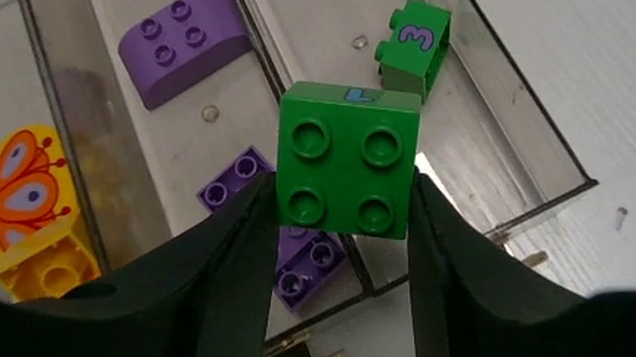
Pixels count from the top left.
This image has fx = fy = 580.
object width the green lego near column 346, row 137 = 3.1 cm.
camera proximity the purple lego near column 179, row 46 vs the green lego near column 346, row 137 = The green lego.
